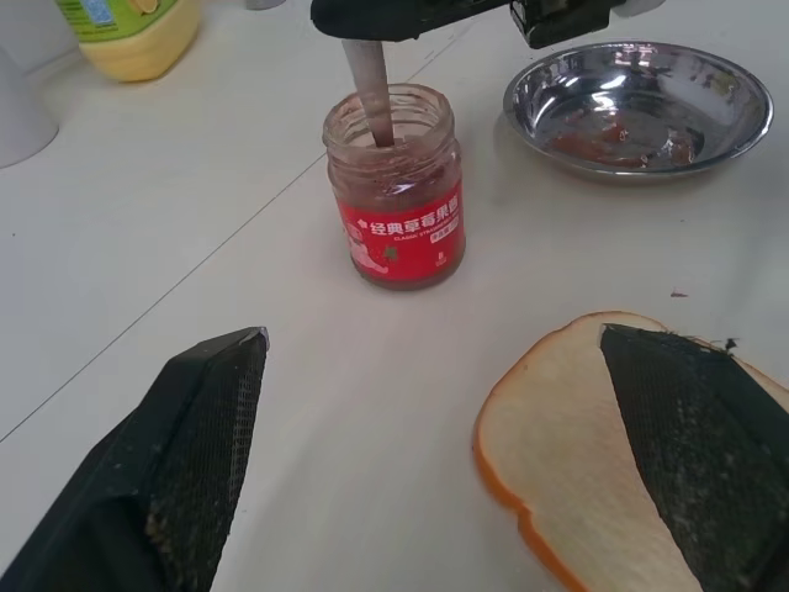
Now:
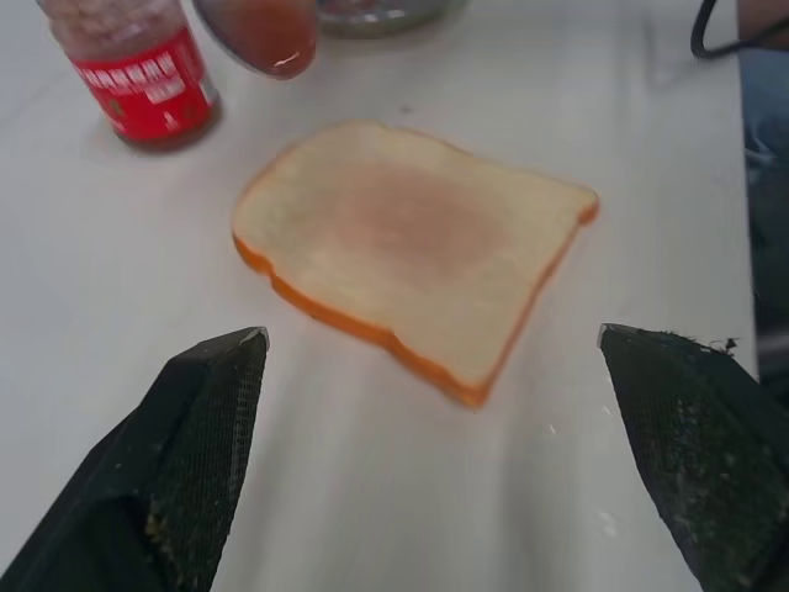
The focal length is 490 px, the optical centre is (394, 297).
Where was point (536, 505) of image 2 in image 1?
out of view
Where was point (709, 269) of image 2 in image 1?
out of view
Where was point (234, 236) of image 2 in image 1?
[478, 451]
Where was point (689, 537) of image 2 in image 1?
on the gripper
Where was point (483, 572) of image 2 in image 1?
out of view
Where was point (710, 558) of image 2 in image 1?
on the gripper
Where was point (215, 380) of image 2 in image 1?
on the gripper
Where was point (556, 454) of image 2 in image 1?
out of view
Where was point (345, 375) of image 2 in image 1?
out of view
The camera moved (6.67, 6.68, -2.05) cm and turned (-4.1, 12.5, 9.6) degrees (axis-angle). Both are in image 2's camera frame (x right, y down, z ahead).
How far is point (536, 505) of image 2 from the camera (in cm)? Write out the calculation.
Same point in image 1: out of view, so can't triangulate
Depth by eye ≈ 15.6 cm
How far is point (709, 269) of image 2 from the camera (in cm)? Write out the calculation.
Same point in image 1: out of view, so can't triangulate
Depth by eye ≈ 20.5 cm
